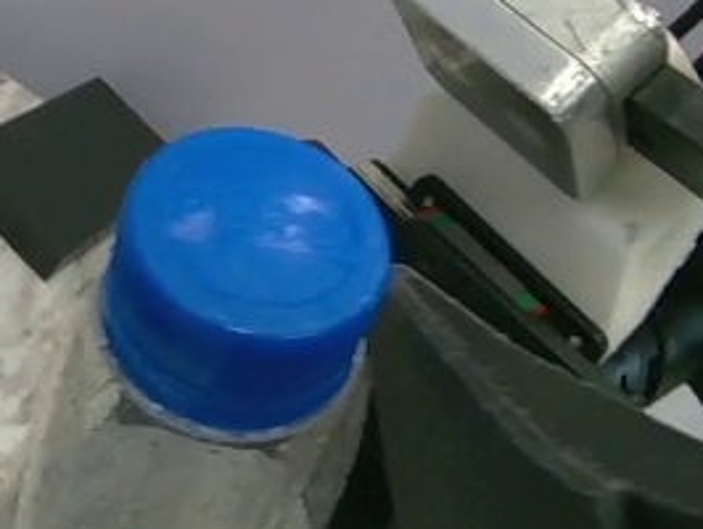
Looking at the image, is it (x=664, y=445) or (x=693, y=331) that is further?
(x=693, y=331)

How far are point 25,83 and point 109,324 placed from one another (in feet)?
2.301

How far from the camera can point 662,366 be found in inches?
10.71

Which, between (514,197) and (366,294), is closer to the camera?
(366,294)

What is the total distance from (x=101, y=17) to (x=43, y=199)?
16.4 centimetres

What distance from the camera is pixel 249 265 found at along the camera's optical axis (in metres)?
0.109

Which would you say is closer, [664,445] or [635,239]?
[664,445]

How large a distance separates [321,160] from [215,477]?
0.136 ft

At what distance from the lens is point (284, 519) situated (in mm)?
148

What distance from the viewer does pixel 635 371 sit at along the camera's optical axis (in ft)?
0.865

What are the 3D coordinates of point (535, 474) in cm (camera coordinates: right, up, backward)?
(1.4, -1.6, -8.7)

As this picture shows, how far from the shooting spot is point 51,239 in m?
0.625

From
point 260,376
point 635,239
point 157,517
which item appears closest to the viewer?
point 260,376

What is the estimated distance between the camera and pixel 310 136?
0.754 metres

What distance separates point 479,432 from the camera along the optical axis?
0.331ft

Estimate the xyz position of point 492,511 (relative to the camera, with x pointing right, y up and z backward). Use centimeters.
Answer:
(1.2, -2.2, -9.9)

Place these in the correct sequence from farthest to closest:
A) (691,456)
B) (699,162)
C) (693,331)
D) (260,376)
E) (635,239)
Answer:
(693,331) → (635,239) → (699,162) → (260,376) → (691,456)

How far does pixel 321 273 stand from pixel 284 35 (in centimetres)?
62.1

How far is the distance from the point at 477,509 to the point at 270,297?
0.092ft

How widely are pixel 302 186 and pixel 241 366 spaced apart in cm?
2.1

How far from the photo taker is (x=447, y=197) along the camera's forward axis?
0.723ft

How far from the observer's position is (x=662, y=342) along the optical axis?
27.0 centimetres

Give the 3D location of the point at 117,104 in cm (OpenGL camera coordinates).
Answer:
(-17.1, 11.7, -74.2)
